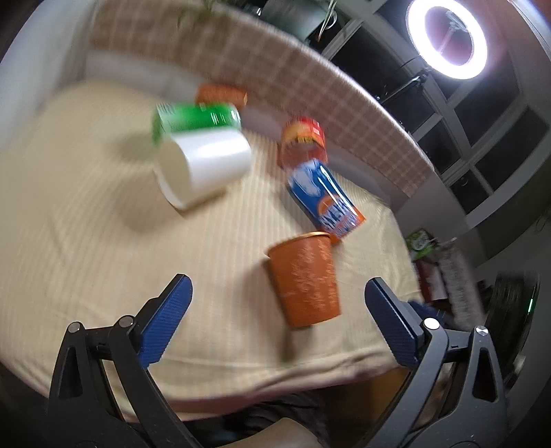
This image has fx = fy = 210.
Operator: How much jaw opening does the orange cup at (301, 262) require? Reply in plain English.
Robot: 6.0 cm
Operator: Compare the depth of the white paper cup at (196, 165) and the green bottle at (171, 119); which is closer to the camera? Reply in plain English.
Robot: Should be the white paper cup.
